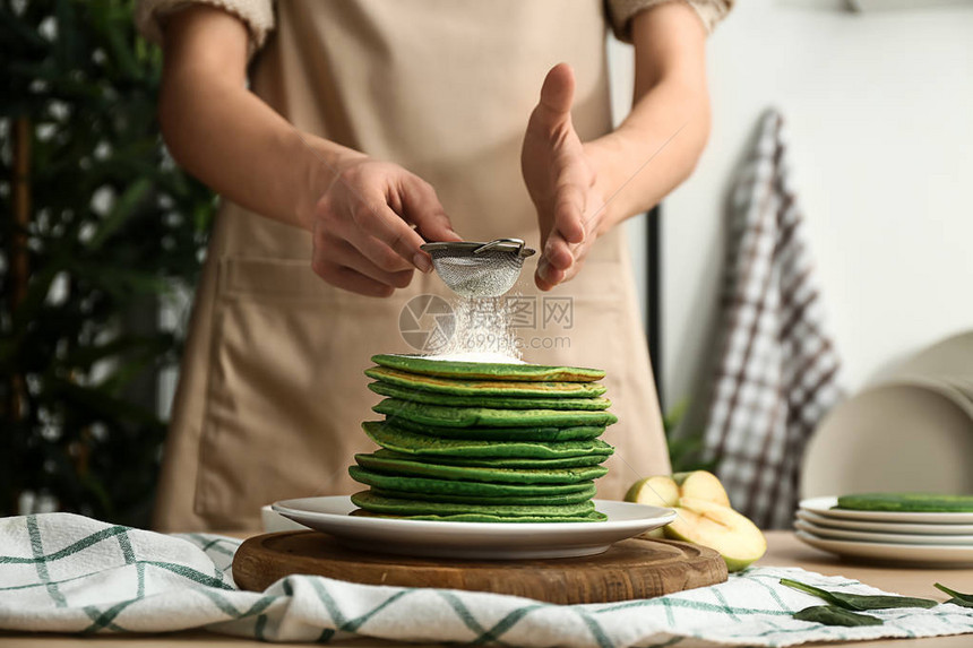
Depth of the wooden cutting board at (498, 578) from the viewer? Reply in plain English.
0.981 meters or so.
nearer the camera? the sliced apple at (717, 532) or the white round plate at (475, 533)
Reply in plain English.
Should be the white round plate.
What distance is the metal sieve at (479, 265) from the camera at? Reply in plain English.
The metal sieve at (479, 265) sits about 1.131 meters away.
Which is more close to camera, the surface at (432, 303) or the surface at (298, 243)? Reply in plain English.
The surface at (432, 303) is nearer the lens.
